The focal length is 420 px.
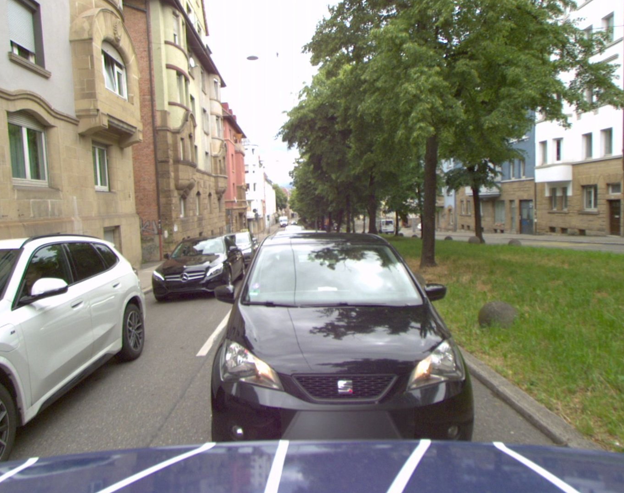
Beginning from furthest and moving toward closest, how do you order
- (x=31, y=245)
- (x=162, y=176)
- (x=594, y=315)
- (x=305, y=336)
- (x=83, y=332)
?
(x=162, y=176) > (x=31, y=245) > (x=594, y=315) > (x=83, y=332) > (x=305, y=336)

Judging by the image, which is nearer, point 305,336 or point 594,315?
point 305,336

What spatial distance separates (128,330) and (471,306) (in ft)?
17.2

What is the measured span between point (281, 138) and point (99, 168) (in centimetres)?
692

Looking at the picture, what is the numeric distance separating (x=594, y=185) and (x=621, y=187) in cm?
150

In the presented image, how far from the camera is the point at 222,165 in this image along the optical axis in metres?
35.2

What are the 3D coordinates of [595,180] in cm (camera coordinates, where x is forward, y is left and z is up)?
(2671, -1706, 407)

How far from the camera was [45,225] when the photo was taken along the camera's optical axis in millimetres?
10594

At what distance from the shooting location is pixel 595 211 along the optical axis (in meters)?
27.2

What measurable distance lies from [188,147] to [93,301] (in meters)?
20.6

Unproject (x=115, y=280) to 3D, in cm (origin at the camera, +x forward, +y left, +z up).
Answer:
(505, 247, -42)

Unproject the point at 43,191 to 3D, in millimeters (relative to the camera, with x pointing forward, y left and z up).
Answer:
(10969, 7449, 1503)

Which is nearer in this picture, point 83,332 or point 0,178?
point 83,332

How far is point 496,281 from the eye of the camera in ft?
30.5

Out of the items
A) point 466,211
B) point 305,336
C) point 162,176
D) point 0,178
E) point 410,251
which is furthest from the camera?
point 466,211

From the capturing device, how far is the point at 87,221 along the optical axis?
12846 millimetres

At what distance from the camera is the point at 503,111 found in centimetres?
802

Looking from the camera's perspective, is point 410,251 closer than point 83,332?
No

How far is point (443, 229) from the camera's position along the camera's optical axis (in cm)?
5359

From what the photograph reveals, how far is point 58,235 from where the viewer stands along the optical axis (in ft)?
36.4

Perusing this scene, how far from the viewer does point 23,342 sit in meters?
3.06

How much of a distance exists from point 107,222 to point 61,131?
3600mm

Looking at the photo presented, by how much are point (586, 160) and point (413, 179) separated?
1168cm
